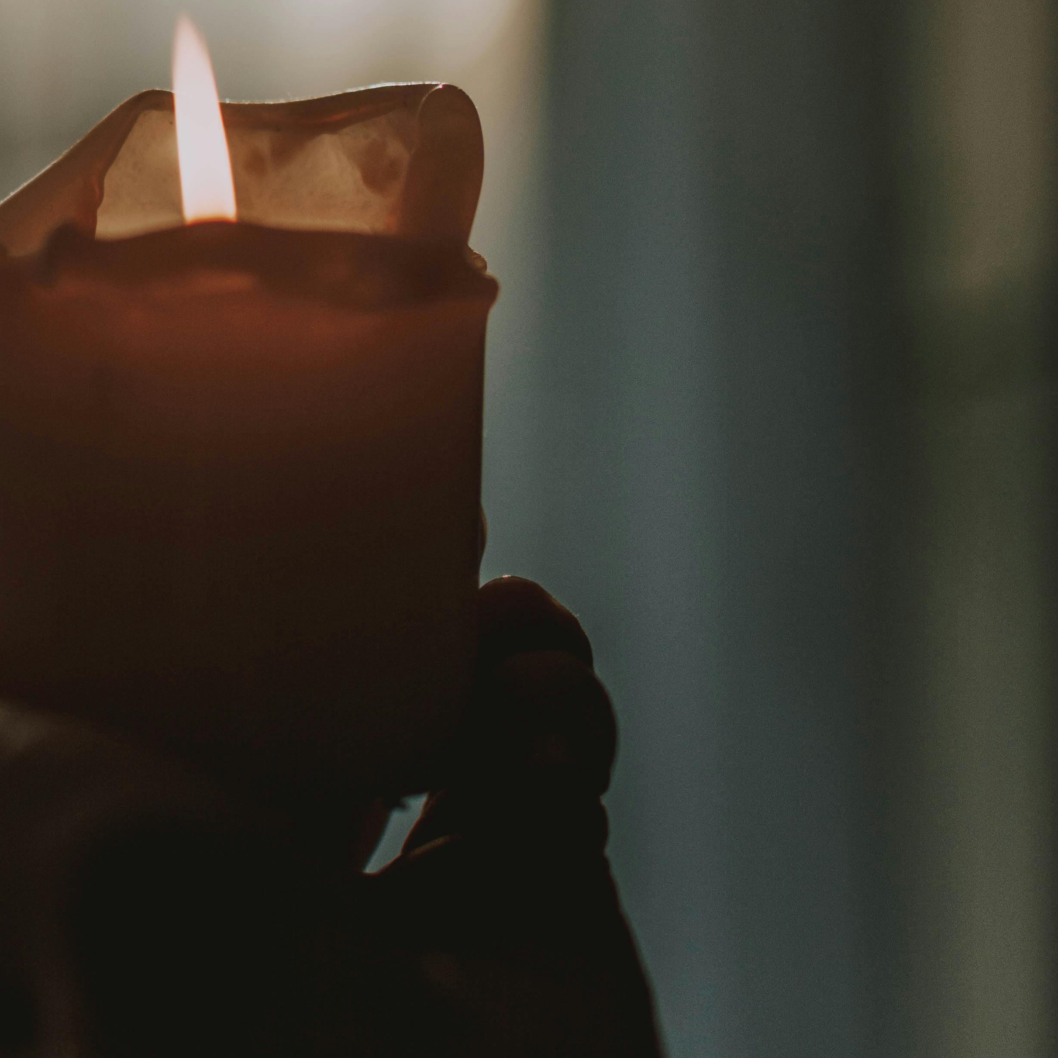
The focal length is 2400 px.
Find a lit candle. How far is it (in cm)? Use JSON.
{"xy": [235, 432], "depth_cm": 27.7}
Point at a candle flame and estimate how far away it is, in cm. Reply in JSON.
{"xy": [200, 132], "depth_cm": 29.3}
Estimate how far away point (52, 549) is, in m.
0.282
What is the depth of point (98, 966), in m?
0.267
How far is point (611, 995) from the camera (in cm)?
29.5
